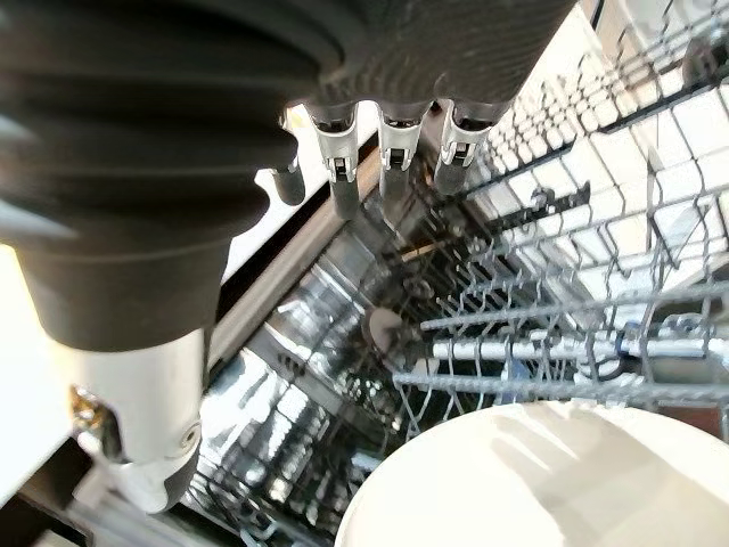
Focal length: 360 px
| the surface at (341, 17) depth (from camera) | 58 mm |
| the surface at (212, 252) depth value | 62 mm |
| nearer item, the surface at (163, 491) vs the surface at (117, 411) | the surface at (117, 411) |
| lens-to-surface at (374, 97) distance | 88 mm |
